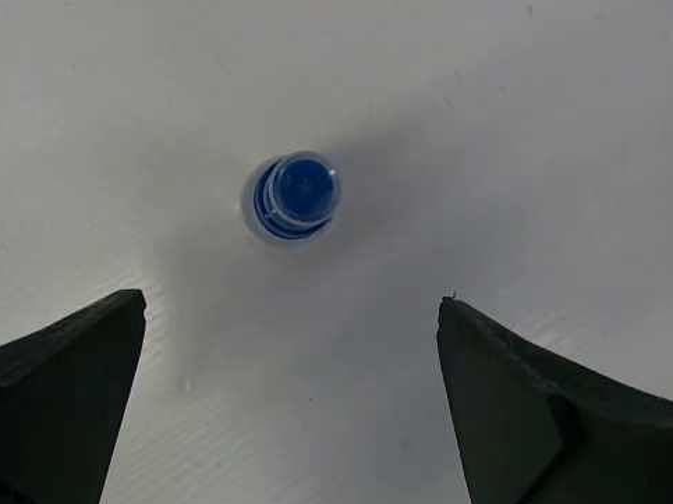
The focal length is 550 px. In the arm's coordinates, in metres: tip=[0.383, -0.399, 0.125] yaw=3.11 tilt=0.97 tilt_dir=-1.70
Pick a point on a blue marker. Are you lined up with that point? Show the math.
Blue marker: pixel (298, 190)
Spot straight below the gripper: (265, 300)
Offset right in the image ≈ 0.000 m
Offset up in the image ≈ 0.029 m
Image right, in the arm's axes = (cos(yaw), sin(yaw)) = (cos(3.11), sin(3.11)) = (-1.000, 0.032)
Image up, in the arm's axes = (-sin(yaw), cos(yaw)) = (-0.032, -1.000)
Move = offset right · image right + offset up · image up = 0.000 · (-1.000, 0.032) + 0.029 · (-0.032, -1.000) = (-0.001, -0.029) m
Target = tip + move = (0.383, -0.399) + (-0.001, -0.029) = (0.382, -0.428) m
Distance to move = √((-0.001)² + (-0.029)²) = 0.029 m
Lined up (within 0.02 m)? 0.029 ≥ 0.02, so no
